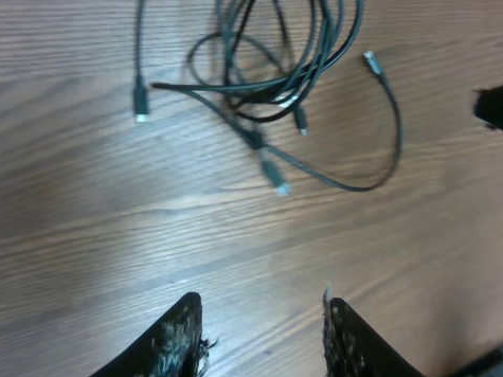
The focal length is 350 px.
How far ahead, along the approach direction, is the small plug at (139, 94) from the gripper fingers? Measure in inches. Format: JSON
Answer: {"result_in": 9.4}
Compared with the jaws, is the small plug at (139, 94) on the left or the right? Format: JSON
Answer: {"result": "left"}
